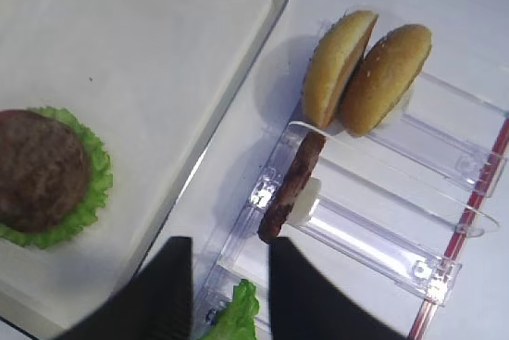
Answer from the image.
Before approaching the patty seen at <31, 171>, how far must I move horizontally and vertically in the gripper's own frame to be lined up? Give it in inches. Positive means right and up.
-6.2, -2.6
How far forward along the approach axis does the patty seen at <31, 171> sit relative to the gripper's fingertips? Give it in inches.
8.9
